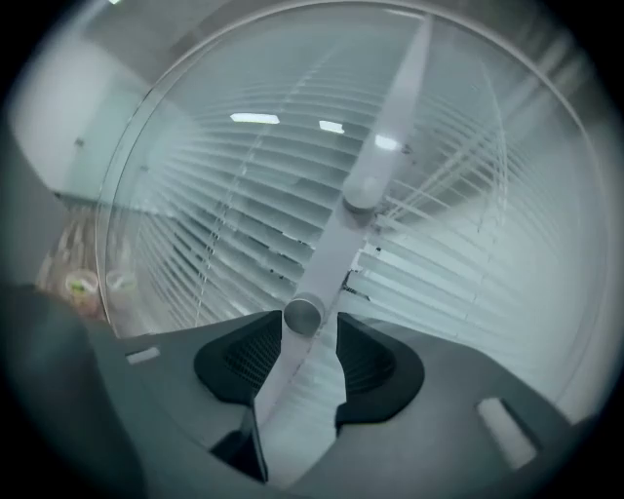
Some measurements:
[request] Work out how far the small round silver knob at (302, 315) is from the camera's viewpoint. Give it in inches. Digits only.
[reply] 4.3
